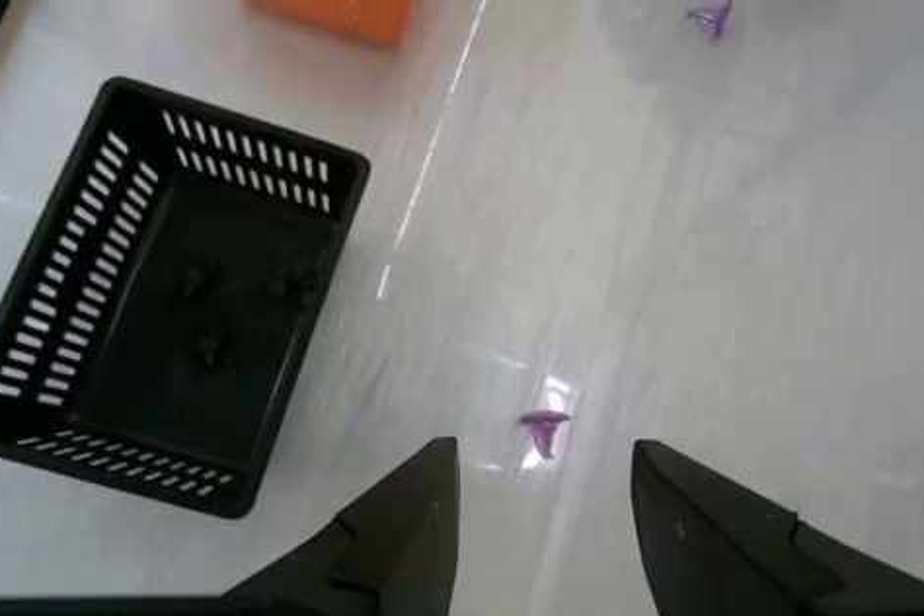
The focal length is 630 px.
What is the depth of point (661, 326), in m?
0.33
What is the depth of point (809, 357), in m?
0.34
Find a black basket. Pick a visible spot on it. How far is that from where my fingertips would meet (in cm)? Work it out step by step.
Where the fingertips would meet: at (549, 468), depth ≈ 11.0 cm
Black basket: at (127, 388), depth ≈ 28.2 cm
Ahead = object depth - fingertip depth = 28.2 - 11.0 = 17.2 cm
Right of the fingertips ≈ -17.4 cm
Down from the fingertips ≈ -0.5 cm
Straight-line distance = √(ahead² + right² + down²) = √(17.2² + (-17.4)² + (-0.5)²) = 24.5 cm
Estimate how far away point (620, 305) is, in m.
0.33
